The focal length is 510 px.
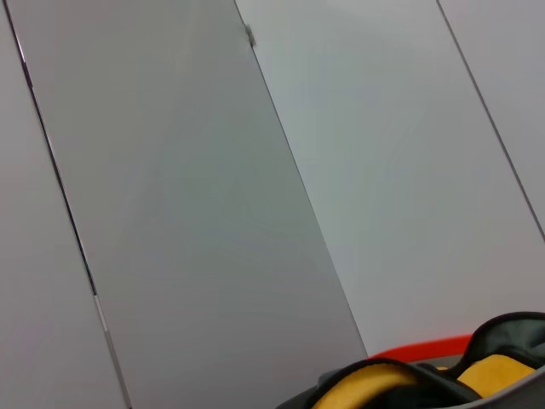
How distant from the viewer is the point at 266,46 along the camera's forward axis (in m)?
0.937

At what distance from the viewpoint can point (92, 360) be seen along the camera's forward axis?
0.741 metres

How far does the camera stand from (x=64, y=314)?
744 millimetres

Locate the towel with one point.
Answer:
(498, 375)

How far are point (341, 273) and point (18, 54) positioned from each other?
634mm

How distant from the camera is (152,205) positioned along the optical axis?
2.701 ft

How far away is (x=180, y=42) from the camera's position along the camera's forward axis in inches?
35.81

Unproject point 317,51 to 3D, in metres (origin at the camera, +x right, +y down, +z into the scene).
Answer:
(0.065, -0.257, 0.861)

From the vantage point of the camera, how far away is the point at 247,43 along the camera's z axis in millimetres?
956

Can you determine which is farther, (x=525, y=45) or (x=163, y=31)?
(x=163, y=31)

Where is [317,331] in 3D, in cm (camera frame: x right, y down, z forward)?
(6.5, 21.2, 86.8)

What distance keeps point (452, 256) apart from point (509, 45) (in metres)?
0.295

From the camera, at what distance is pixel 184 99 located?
2.904ft

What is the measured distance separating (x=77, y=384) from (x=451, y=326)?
54.4 centimetres

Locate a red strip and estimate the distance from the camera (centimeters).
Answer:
(417, 349), 81.5 centimeters

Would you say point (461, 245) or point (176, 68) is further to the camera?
point (176, 68)

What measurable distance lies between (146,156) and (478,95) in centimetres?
50.7

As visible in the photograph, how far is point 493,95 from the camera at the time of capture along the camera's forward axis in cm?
68.0

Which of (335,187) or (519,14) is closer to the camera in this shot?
(519,14)
